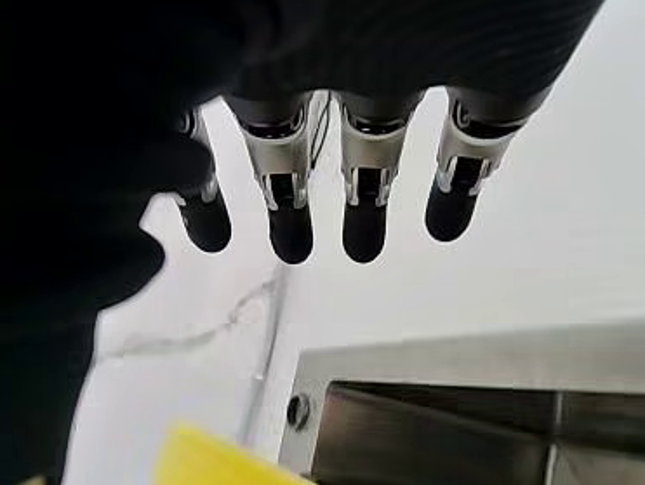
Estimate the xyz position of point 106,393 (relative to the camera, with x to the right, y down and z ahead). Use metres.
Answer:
(-0.182, 0.128, 0.452)

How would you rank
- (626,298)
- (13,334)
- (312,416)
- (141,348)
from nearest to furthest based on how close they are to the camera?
(13,334), (626,298), (312,416), (141,348)

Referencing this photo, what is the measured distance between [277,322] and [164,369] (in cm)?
10.8

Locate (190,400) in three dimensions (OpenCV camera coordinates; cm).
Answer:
(-11.9, 14.2, 47.8)

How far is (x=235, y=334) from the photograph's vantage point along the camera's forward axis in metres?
0.504

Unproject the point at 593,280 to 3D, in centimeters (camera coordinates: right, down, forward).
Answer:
(10.3, 1.5, 21.0)

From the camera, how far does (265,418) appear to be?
0.450 m

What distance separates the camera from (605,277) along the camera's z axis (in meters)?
0.206

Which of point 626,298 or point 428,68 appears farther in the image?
point 626,298

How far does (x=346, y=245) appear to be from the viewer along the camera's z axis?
16.8 cm

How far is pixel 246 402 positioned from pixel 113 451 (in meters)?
0.119

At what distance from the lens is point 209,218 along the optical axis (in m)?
0.148

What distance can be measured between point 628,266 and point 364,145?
123mm

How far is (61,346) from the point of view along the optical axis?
2.38 inches

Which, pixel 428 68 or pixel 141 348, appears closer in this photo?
pixel 428 68

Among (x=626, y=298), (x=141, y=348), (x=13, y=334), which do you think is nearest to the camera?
(x=13, y=334)

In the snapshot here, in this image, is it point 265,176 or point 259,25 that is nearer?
point 259,25

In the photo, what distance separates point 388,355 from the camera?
28.3 cm

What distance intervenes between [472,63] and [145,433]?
1.500ft

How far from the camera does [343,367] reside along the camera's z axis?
1.082 feet

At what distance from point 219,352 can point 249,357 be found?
2.8cm

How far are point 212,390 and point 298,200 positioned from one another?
14.48 inches

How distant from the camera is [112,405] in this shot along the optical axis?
0.452m
